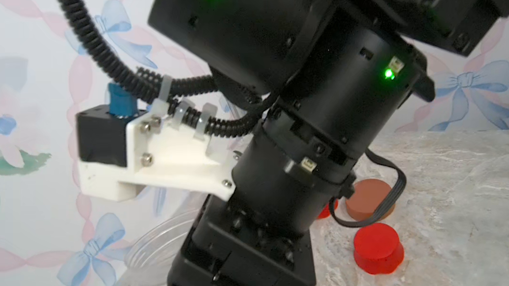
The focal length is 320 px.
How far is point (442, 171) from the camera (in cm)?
55.8
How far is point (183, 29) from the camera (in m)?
0.129
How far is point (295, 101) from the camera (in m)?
0.159
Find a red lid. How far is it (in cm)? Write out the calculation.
Location: (378, 247)
Edges: (354, 250), (402, 246)
Apparent size = sqrt((402 - 354)**2 + (250 - 246)**2) = 48 px
Actual size ~ 6.6 cm
Distance = focal length * actual size / apparent size = 320 * 6.6 / 48 = 44.0 cm
